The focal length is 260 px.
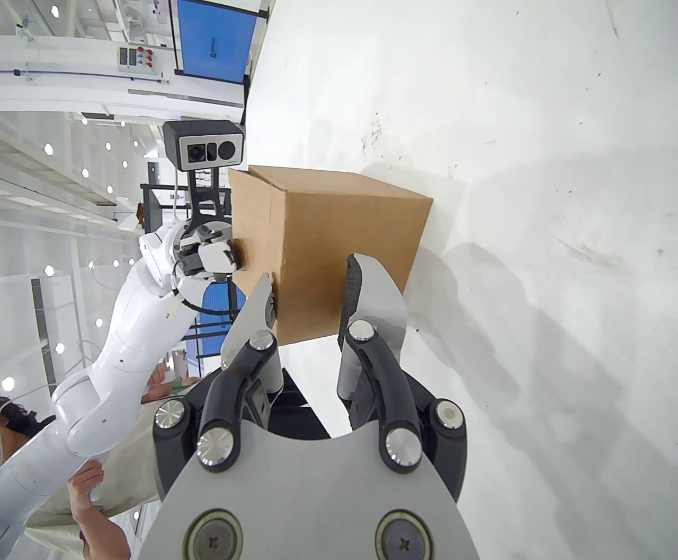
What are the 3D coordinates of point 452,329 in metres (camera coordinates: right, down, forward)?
(0.059, 0.028, 0.118)

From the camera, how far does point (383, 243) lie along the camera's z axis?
122 mm

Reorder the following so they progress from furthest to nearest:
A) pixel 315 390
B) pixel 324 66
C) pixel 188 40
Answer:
pixel 188 40, pixel 315 390, pixel 324 66

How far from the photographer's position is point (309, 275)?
113mm

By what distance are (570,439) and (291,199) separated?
125mm

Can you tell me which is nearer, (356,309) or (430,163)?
(356,309)

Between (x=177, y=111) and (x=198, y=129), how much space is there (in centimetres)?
355.8

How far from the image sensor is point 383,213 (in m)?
0.114

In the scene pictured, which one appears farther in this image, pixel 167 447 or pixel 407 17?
pixel 407 17

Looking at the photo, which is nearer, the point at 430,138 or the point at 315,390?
the point at 430,138

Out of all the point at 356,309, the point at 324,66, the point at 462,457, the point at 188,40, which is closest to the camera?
the point at 462,457

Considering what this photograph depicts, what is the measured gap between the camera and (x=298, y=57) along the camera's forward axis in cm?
29.7

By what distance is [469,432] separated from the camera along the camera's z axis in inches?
4.30

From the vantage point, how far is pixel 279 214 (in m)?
0.101

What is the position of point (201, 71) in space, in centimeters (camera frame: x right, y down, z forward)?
(-141.6, -221.9, 272.6)

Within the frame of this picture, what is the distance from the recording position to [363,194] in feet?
0.350

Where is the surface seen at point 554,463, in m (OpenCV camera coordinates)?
(0.078, 0.066, 0.076)

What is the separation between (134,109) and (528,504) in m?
3.987

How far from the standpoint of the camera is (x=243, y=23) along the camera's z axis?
224.3 centimetres

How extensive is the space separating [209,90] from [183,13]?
2.638 ft

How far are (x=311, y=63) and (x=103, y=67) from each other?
373.1cm

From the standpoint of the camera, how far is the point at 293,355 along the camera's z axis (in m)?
0.402

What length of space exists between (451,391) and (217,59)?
3.595 meters
